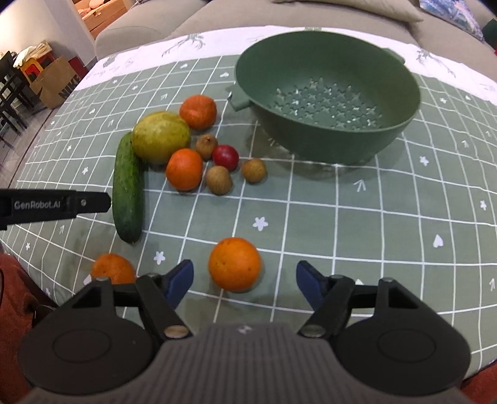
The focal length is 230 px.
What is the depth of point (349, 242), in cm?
19.7
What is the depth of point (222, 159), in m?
0.235
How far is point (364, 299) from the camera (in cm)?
8.0
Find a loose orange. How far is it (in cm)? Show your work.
Location: (234, 264)
Opposite edges: (211, 251), (258, 278)
Size in the image = √((258 - 211)² + (278 - 251)²) = 54 px
Real size ≈ 4.3 cm
Depth = focal length · real size / size in the image = 230 · 4.3 / 54 = 18.3 cm
